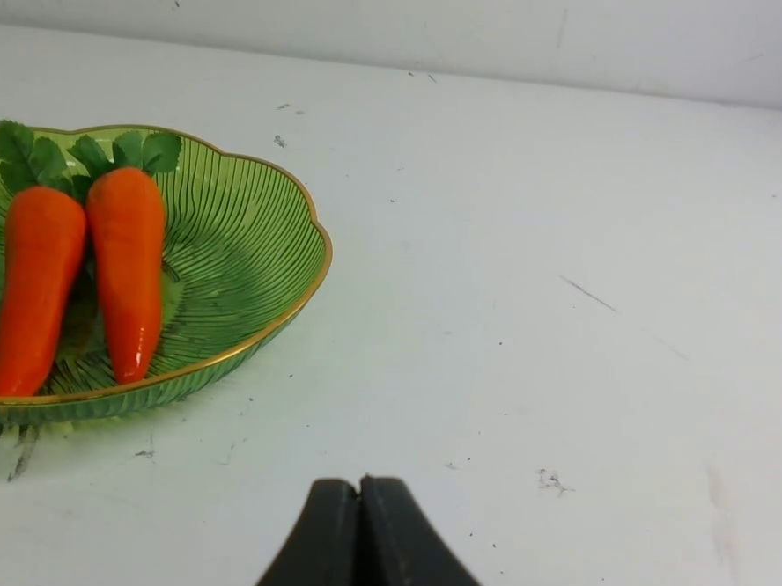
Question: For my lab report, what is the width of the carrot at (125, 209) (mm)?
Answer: 31

